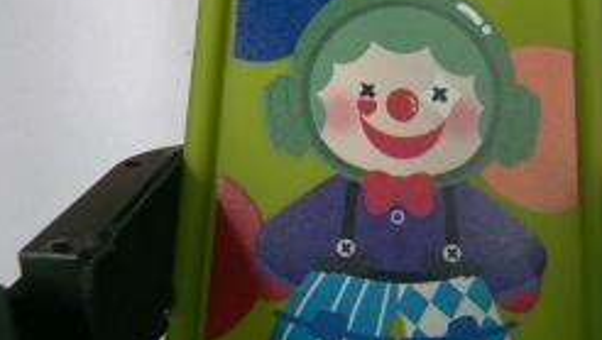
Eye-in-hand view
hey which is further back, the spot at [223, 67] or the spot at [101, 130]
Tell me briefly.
The spot at [101, 130], by depth.

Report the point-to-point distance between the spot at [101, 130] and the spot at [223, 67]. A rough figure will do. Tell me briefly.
Estimated: 0.11 m.

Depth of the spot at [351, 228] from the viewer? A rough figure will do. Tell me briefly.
Somewhere near 0.08 m.

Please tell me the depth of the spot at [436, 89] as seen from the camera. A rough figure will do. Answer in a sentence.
I'd say 0.08 m.

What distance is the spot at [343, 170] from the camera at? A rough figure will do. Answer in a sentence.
The depth is 0.08 m.

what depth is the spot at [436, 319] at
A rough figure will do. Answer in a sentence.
The spot at [436, 319] sits about 0.08 m away.

